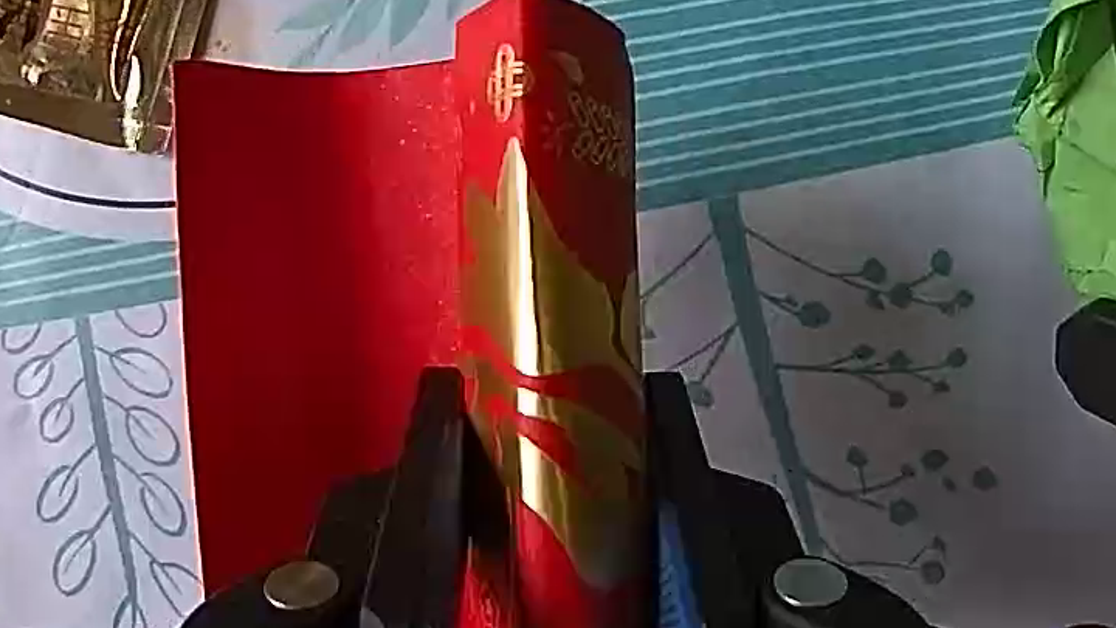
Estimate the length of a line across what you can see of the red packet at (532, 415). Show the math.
Physical span ≈ 1.8 cm
Opposite edges: (473, 417), (642, 413)
Span in pixels = √((642 - 473)² + (417 - 413)²) = 169 px
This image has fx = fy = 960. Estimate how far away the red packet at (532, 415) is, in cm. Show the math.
Distance = focal length × physical span / span in pixels = 960 × 1.8 / 169 = 10.2 cm
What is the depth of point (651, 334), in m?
0.149
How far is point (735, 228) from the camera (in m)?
0.153
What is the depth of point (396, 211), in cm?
13.1
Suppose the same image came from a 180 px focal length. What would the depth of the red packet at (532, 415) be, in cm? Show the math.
Distance = focal length × physical span / span in pixels = 180 × 1.8 / 169 = 1.9 cm
